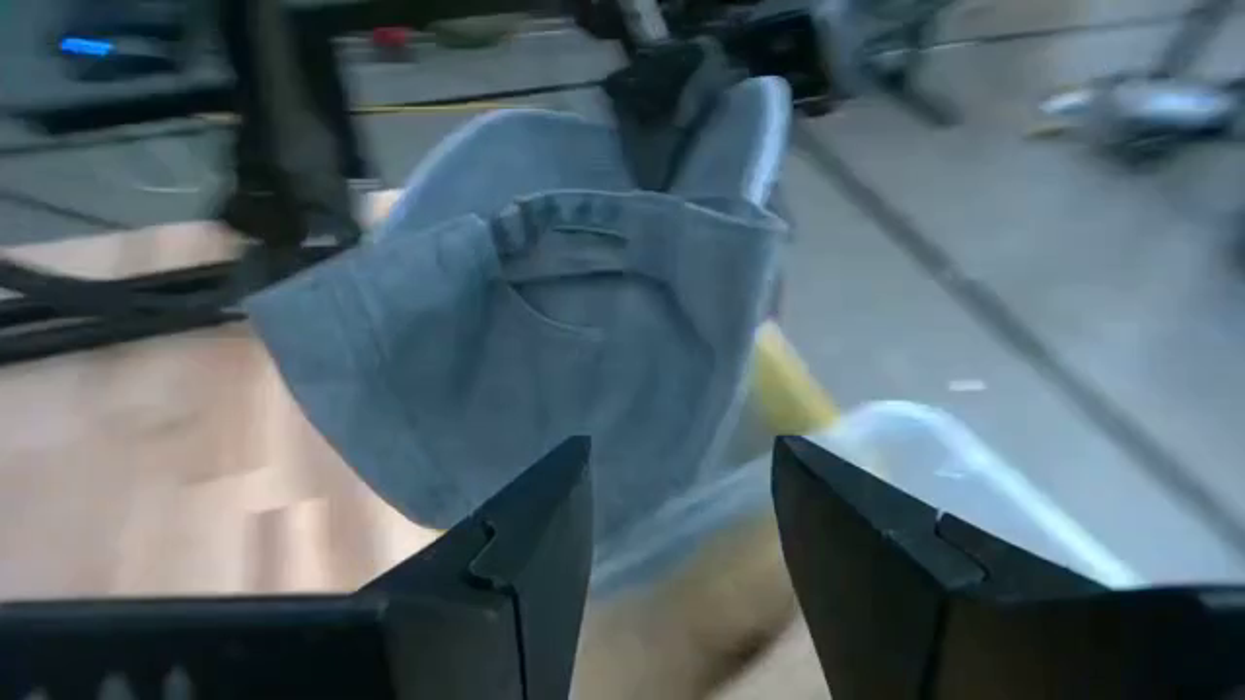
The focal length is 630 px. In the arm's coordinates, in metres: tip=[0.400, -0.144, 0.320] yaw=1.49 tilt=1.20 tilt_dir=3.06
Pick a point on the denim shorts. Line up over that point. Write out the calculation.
Denim shorts: at (518, 333)
Going straight down, the gripper lands: below the picture
Offset right in the picture ~ -0.058 m
Offset up in the picture ~ 0.129 m
Picture right, in the arm's axes = (cos(yaw), sin(yaw)) = (cos(1.49), sin(1.49)) = (0.081, 0.997)
Picture up, in the arm's axes = (-sin(yaw), cos(yaw)) = (-0.997, 0.081)
Move = offset right * picture right + offset up * picture up = -0.058 * (0.081, 0.997) + 0.129 * (-0.997, 0.081) = (-0.133, -0.047) m
Target = tip + move = (0.400, -0.144) + (-0.133, -0.047) = (0.267, -0.191) m
Length of the move = sqrt((-0.133)**2 + (-0.047)**2) = 0.141 m
Lined up before the move (within 0.02 m)? 0.141 >= 0.02, so no
